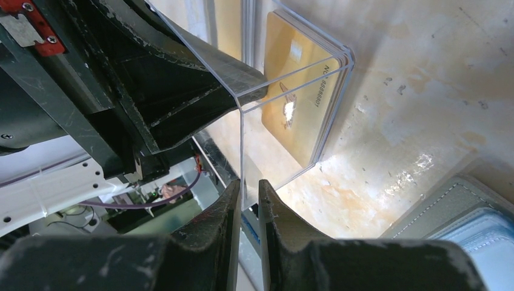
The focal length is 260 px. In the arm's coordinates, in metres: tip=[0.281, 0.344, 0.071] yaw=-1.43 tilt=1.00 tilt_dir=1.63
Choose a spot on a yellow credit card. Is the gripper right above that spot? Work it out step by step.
Yellow credit card: pixel (293, 113)
Going straight down, the gripper lands at: (316, 149)
Error right in the image ≈ -0.018 m
Error up in the image ≈ 0.021 m
Image right, in the arm's axes = (cos(yaw), sin(yaw)) = (cos(-1.43), sin(-1.43)) = (0.140, -0.990)
Image up, in the arm's axes = (-sin(yaw), cos(yaw)) = (0.990, 0.140)
Move = error right × image right + error up × image up = -0.018 × (0.140, -0.990) + 0.021 × (0.990, 0.140) = (0.018, 0.021) m
New position = tip + move = (0.281, 0.344) + (0.018, 0.021) = (0.299, 0.365) m
Length of the move = √(0.018² + 0.021²) = 0.028 m
Lined up (within 0.02 m)? 0.028 ≥ 0.02, so no
